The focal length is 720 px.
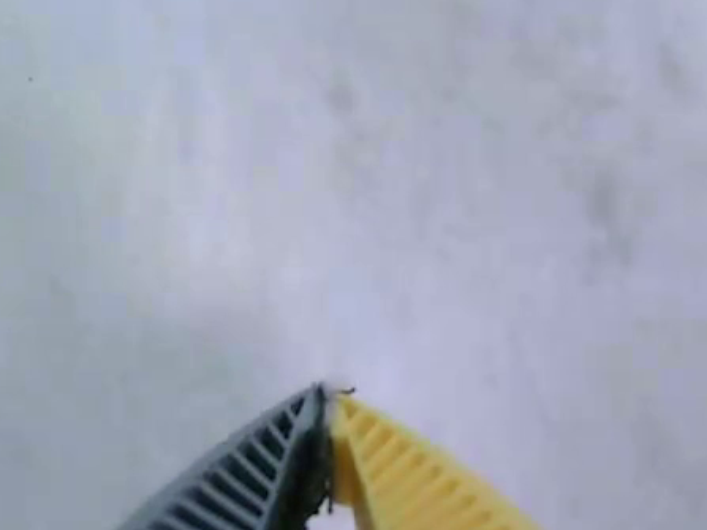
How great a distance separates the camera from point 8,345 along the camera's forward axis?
172mm

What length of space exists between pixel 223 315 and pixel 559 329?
0.08 m

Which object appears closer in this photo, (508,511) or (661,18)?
(508,511)

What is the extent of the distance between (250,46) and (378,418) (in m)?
0.10

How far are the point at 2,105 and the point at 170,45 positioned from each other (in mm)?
44

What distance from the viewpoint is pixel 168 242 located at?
6.75 inches

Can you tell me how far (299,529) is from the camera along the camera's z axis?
0.363 feet

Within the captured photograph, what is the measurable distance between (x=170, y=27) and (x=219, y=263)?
6.0 cm

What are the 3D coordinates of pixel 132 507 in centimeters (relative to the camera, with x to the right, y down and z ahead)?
(-5.0, 5.5, 16.4)

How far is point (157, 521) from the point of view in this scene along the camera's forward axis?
0.316 feet

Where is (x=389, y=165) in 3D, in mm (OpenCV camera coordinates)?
(9, -23, 168)

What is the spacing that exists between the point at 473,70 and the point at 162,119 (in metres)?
0.07

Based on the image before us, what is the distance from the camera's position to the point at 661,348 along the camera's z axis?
156 millimetres

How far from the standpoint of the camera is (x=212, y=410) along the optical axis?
16.5 centimetres

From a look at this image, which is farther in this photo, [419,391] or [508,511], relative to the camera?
[419,391]

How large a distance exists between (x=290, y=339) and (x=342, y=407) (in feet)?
0.13

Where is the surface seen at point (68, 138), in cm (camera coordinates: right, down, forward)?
(-6.9, -3.1, 17.8)

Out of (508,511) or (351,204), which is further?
(351,204)

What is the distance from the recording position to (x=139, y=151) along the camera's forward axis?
0.17 meters

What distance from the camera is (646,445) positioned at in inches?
6.05

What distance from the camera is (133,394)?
16.7cm
